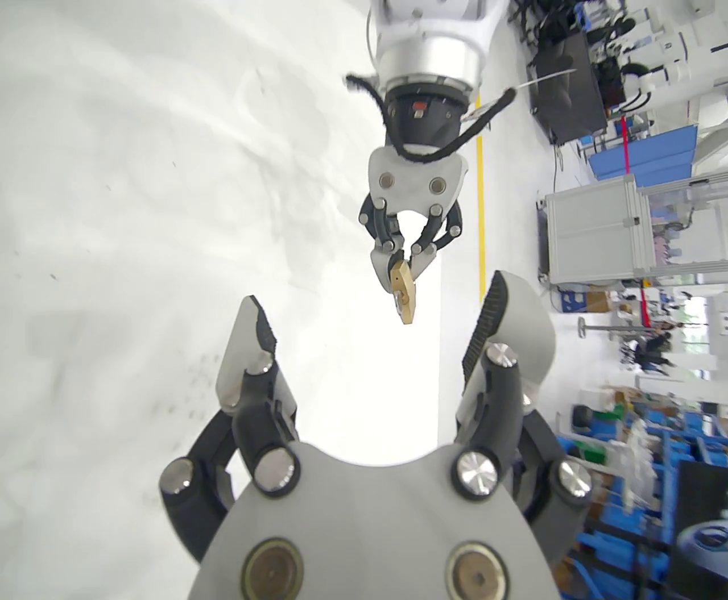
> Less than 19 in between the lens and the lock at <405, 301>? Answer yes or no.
Yes.
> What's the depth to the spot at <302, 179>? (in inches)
It's roughly 13.5 in from the lens.
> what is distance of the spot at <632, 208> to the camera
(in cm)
Roughly 233.1 cm.
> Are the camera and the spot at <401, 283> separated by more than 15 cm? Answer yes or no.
Yes.
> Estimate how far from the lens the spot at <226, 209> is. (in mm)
Its depth is about 281 mm.
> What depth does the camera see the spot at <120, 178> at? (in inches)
Somewhere near 8.9 in.
